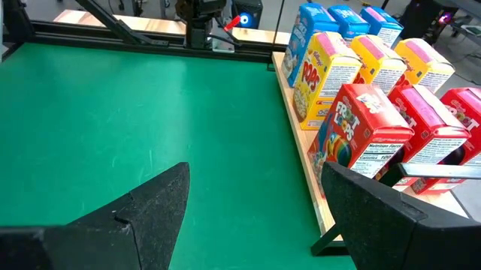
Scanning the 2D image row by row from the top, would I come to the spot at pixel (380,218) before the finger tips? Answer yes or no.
No
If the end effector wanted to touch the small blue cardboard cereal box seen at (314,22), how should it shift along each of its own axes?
Right: 10.0 centimeters / up: 8.3 centimeters / forward: 29.8 centimeters
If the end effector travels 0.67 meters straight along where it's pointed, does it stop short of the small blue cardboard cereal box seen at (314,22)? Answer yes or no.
No
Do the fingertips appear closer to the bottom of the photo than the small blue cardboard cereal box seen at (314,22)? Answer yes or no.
Yes
